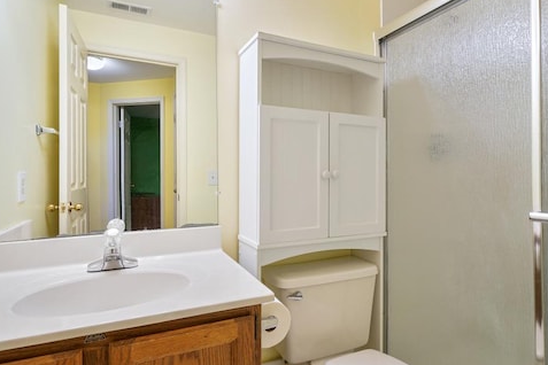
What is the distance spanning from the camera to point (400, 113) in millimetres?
1530

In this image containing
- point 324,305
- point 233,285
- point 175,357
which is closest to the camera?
point 175,357

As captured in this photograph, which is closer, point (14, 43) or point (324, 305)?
point (14, 43)

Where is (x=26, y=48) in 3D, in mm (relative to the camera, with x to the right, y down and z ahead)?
(-831, -452, 1124)

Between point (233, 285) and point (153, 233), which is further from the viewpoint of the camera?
point (153, 233)

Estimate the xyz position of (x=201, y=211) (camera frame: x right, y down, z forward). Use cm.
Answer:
(-30, 12, 135)

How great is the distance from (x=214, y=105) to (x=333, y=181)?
1.96 feet

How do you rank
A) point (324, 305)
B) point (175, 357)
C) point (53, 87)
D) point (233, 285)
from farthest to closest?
point (324, 305)
point (53, 87)
point (233, 285)
point (175, 357)

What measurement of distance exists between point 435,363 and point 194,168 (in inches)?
53.0

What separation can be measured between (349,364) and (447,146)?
949mm

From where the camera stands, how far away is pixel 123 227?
1153mm

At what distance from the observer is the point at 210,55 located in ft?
4.51

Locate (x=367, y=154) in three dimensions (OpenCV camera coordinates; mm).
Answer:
(421, -127, 1455)

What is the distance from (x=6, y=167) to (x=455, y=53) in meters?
1.67

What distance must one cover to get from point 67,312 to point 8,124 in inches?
24.6

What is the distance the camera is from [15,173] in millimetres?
1091

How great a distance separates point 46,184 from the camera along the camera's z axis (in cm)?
116

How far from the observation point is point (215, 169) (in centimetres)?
138

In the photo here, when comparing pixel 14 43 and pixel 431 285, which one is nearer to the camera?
pixel 14 43

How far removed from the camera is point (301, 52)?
1353 millimetres

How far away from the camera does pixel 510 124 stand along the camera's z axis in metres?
1.12

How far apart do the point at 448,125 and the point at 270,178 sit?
0.78 meters

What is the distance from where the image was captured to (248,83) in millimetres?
1327
